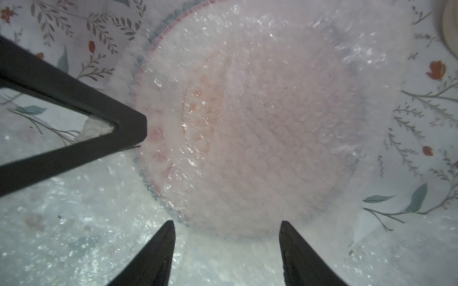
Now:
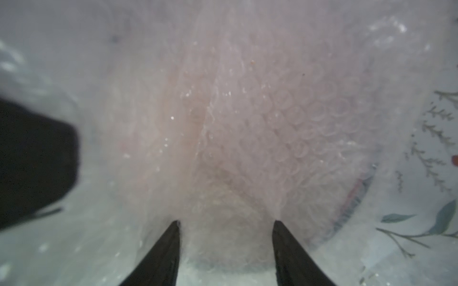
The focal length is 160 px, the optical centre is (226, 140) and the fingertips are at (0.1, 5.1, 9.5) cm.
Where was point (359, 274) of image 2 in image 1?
[348, 248]
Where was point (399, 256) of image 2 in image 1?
[381, 231]
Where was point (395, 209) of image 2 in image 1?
[377, 191]
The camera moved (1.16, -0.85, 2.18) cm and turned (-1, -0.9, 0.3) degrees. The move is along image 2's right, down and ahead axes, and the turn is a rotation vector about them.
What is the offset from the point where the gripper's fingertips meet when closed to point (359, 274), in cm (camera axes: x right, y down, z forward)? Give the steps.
In image 1: (348, 248)
Lens distortion: small
Corrected for the turn = (348, 248) rotated by (1, 0.9, -0.3) degrees = (351, 245)
Disparity in y = 245 − 274 = -29 px
Pixels from centre = 245 − 140 = 105 px
Depth = (focal length × move down − pixels from centre × move ahead) / disparity = (160 × (-0.85) − 105 × 2.18) / (-29) = (-136 − 228.9) / (-29) = -364.9 / (-29) = 12.6 cm
Right of the camera ≈ 10.5 cm
Down from the camera ≈ 9.9 cm
Offset = (right, down, depth) − fingertips = (10.5, 9.9, 12.6) − (0.1, 5.1, 9.5) = (10.4, 4.8, 3.1) cm
Between the fingers? no
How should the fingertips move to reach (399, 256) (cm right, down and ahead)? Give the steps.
In image 1: (381, 231)
Lens distortion: small
Corrected for the turn = (381, 231) rotated by (1, 0.9, -0.3) degrees = (385, 228)
Disparity in y = 228 − 256 = -28 px
Pixels from centre = 228 − 140 = 88 px
Depth = (focal length × move down − pixels from centre × move ahead) / disparity = (160 × (-0.85) − 88 × 2.18) / (-28) = (-136 − 191.84) / (-28) = -327.84 / (-28) = 11.7 cm
Right of the camera ≈ 12.7 cm
Down from the camera ≈ 8.0 cm
Offset = (right, down, depth) − fingertips = (12.7, 8.0, 11.7) − (0.1, 5.1, 9.5) = (12.6, 2.9, 2.2) cm
Between the fingers? no
